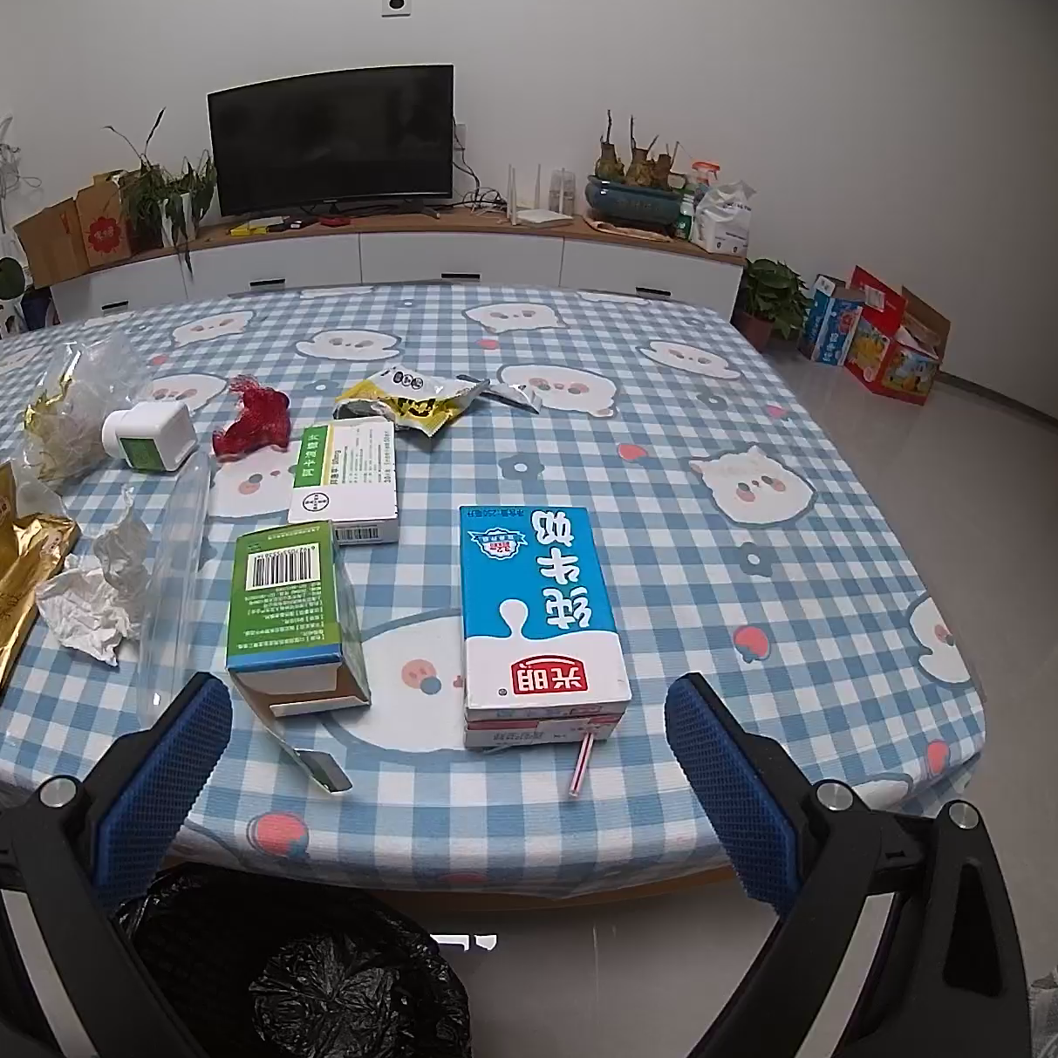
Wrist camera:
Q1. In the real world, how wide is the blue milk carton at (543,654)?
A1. 63mm

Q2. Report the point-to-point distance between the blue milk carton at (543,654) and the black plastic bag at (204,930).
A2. 426mm

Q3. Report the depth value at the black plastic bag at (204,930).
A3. 344mm

